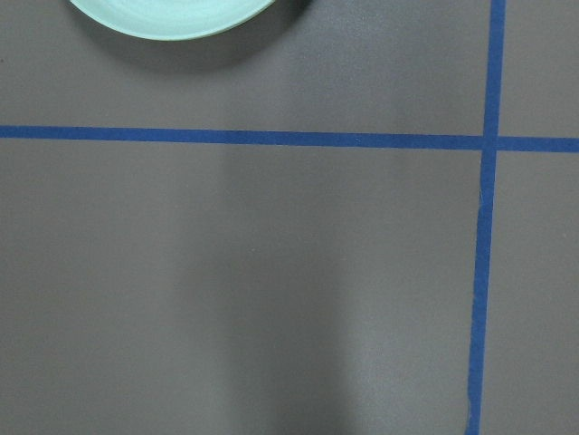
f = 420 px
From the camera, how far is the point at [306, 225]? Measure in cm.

31.3 centimeters

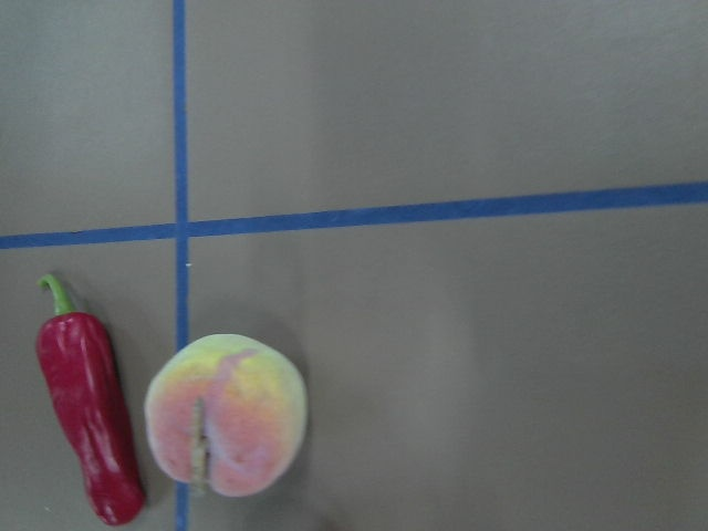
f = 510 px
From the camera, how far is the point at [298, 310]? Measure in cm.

30.7 centimeters

